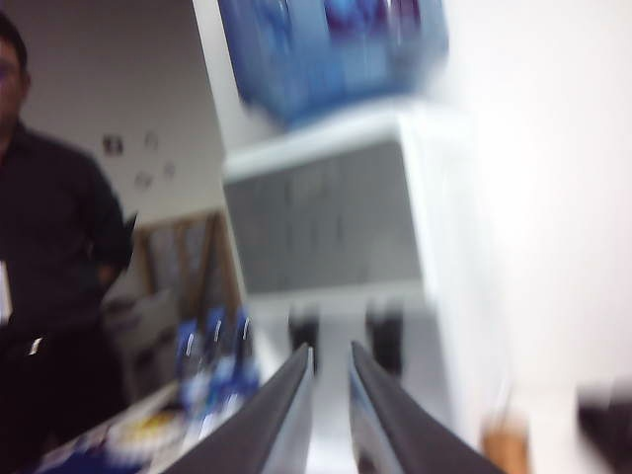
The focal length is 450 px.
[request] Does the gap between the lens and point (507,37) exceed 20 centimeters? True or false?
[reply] true
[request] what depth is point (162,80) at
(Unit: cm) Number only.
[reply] 253
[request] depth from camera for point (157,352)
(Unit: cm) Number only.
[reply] 197
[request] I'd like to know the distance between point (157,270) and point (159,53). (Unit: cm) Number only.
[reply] 121
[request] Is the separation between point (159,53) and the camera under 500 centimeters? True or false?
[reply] true
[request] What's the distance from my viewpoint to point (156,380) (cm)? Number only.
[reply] 195
